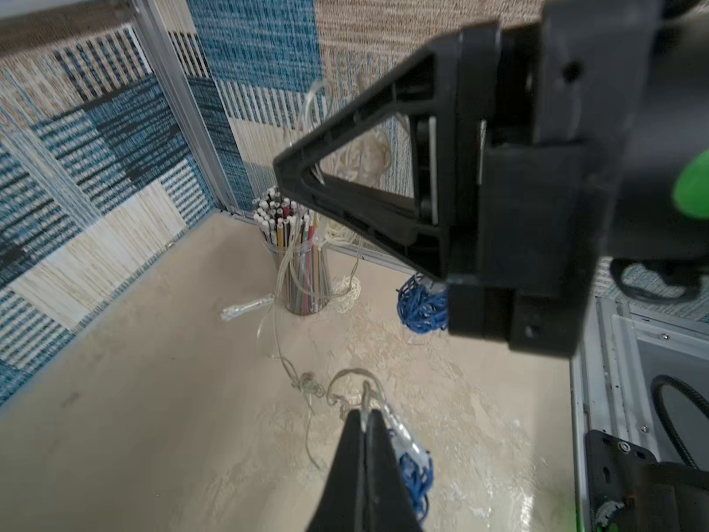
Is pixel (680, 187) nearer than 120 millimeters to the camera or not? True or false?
true
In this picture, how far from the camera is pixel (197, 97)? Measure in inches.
22.2 inches
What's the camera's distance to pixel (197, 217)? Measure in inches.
27.0 inches
